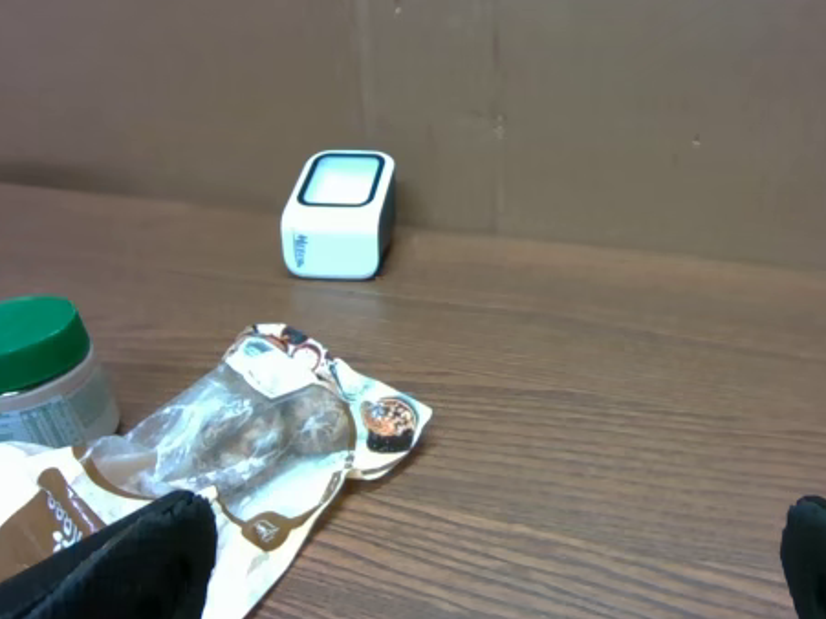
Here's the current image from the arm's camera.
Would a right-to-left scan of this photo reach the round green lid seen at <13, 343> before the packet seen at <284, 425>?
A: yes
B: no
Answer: B
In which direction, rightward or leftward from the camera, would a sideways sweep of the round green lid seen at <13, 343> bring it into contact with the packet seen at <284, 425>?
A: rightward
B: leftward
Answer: A
